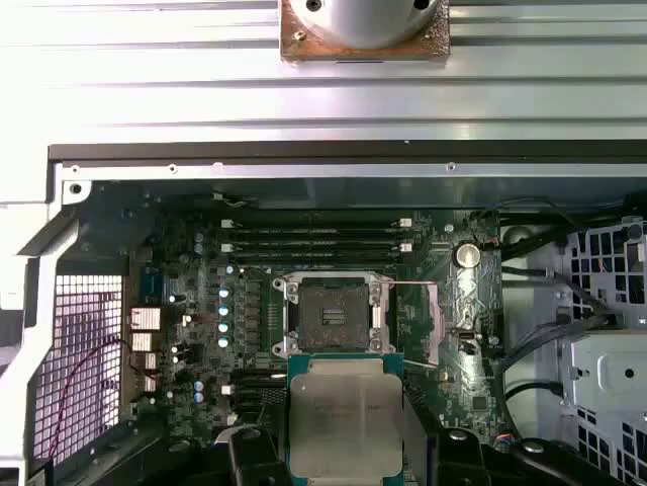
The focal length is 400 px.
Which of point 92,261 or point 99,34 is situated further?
point 99,34

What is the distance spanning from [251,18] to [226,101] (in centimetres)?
8.4

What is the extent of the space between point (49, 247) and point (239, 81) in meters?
0.235

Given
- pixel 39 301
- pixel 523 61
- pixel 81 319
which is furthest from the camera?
pixel 523 61

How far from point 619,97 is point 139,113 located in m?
0.447

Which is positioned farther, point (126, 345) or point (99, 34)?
point (99, 34)

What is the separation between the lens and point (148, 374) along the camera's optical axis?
1.064 ft

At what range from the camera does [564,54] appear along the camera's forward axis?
37.2 cm

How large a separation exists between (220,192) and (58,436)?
0.596 ft

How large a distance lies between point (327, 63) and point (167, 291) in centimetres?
25.3

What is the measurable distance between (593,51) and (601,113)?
61mm

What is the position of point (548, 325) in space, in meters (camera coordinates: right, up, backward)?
(0.166, -0.057, -0.291)

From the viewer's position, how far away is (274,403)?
0.137 metres

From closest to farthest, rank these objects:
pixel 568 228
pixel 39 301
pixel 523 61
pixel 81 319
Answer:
1. pixel 39 301
2. pixel 81 319
3. pixel 568 228
4. pixel 523 61

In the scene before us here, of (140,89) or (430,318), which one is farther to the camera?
(140,89)

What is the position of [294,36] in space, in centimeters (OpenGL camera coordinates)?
(-2.5, 19.3, -36.7)

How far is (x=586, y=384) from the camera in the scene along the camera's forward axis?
0.253 m

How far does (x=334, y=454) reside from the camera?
149mm

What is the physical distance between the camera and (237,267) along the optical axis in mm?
343

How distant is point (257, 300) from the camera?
337 mm

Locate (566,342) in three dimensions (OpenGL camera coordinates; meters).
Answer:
(0.161, -0.063, -0.261)

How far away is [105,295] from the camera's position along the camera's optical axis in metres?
0.286

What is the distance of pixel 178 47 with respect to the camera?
37.8 cm
